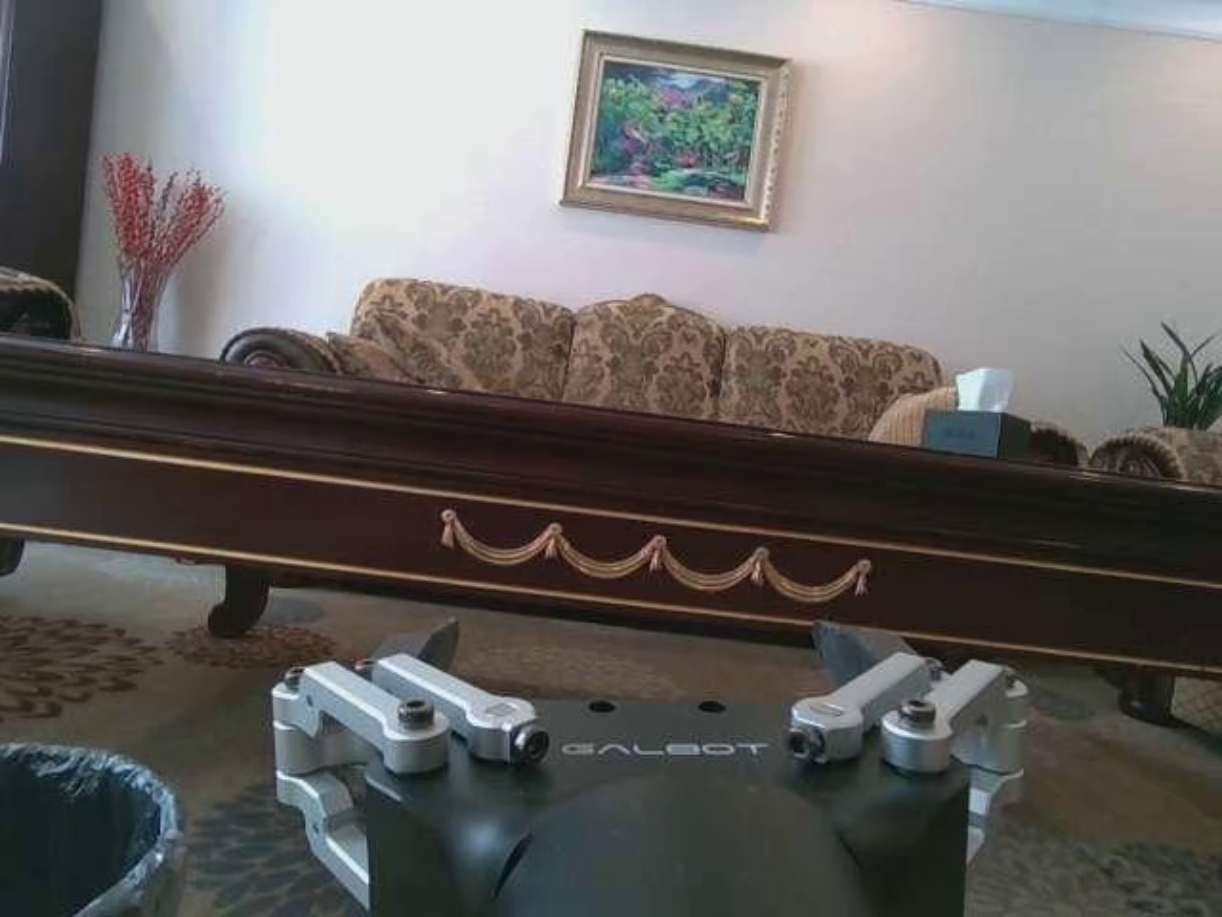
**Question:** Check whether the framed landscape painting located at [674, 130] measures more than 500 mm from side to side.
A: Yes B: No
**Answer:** A

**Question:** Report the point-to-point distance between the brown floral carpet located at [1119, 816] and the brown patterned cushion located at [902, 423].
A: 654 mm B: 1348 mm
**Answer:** B

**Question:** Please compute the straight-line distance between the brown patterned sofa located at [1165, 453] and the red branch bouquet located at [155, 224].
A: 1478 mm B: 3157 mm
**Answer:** B

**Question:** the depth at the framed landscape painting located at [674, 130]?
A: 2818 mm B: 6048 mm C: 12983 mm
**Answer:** A

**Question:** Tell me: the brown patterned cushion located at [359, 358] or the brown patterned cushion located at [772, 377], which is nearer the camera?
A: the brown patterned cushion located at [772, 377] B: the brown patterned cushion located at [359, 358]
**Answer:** B

